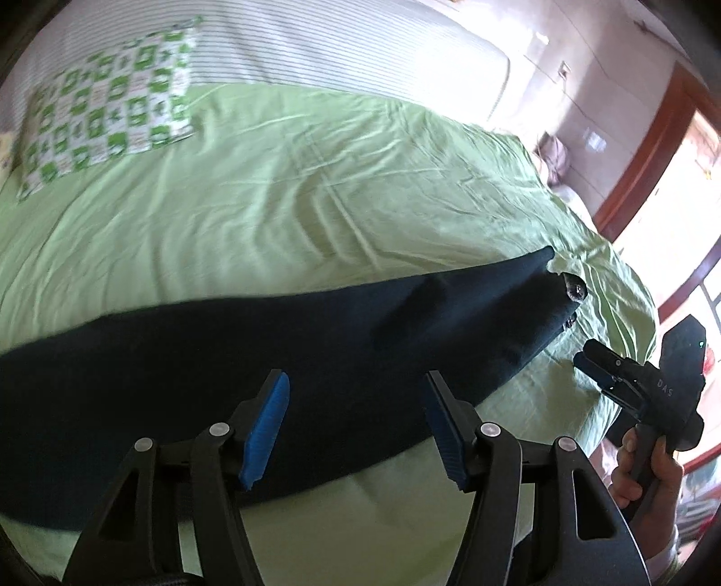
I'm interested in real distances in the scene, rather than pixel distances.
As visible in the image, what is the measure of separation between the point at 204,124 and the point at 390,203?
31.7 cm

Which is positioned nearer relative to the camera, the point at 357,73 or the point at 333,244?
the point at 333,244

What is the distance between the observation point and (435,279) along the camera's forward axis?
9.56 inches

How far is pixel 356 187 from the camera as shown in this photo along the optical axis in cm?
33.1

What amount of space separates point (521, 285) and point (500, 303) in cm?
5.1

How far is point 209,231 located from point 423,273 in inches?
8.54

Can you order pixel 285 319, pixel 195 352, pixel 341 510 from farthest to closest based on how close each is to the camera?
1. pixel 285 319
2. pixel 195 352
3. pixel 341 510

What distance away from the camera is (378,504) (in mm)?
153

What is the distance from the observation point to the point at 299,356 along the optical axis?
0.619 feet

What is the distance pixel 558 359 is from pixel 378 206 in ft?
0.89

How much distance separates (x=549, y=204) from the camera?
483 millimetres

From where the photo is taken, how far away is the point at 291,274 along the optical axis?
0.809 ft

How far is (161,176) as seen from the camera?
0.870ft

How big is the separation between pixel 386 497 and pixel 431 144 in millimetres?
543

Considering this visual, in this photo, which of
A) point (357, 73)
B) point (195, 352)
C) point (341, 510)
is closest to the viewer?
point (341, 510)

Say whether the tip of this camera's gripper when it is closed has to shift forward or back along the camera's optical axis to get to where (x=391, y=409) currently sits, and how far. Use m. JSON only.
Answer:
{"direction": "forward", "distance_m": 0.050}

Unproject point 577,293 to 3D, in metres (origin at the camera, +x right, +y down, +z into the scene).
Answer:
(0.252, -0.011, 0.240)

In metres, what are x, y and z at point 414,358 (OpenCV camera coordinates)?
(0.045, 0.041, 0.203)

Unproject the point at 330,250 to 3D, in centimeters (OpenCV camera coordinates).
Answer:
(-2.4, -5.1, 26.9)

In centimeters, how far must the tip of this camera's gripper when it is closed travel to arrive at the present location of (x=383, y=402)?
6.4

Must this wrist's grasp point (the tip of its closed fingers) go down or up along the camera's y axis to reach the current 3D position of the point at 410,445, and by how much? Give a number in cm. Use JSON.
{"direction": "down", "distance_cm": 6.3}

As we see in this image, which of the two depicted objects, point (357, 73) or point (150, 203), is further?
point (357, 73)

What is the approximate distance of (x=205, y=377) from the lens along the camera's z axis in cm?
16.1

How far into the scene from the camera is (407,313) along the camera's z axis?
222 millimetres

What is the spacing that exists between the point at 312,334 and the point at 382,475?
0.371ft

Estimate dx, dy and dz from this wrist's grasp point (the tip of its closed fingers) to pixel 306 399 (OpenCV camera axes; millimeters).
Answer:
(-31, 28, 43)

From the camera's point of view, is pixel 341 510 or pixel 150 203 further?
pixel 150 203
